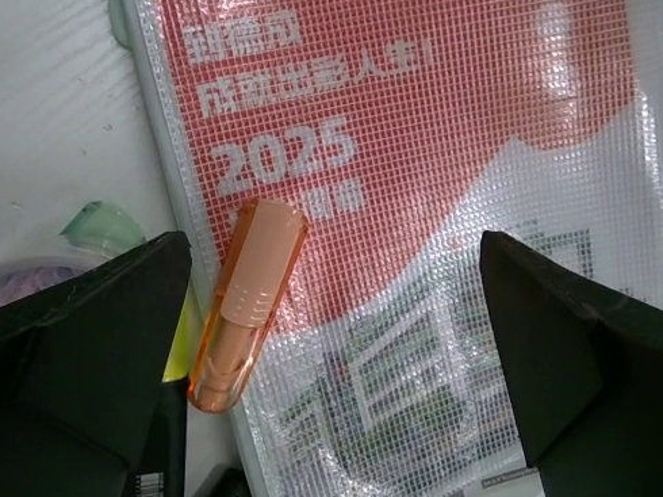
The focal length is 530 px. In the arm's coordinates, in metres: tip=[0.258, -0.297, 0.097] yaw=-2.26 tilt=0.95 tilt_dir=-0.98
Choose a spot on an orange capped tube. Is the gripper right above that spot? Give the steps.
Orange capped tube: pixel (246, 306)
Going straight down, the gripper lands at: (279, 228)
Offset right in the image: about -0.013 m
Offset up in the image: about -0.029 m
Image right, in the arm's axes = (cos(yaw), sin(yaw)) = (cos(-2.26), sin(-2.26)) = (-0.636, -0.772)
Image up, in the arm's axes = (-sin(yaw), cos(yaw)) = (0.772, -0.636)
Move = offset right * image right + offset up * image up = -0.013 * (-0.636, -0.772) + (-0.029) * (0.772, -0.636) = (-0.014, 0.028) m
Target = tip + move = (0.258, -0.297) + (-0.014, 0.028) = (0.244, -0.269) m
Distance to move = sqrt((-0.014)^2 + 0.028^2) = 0.031 m
Lined up (within 0.02 m)? 0.031 >= 0.02, so no
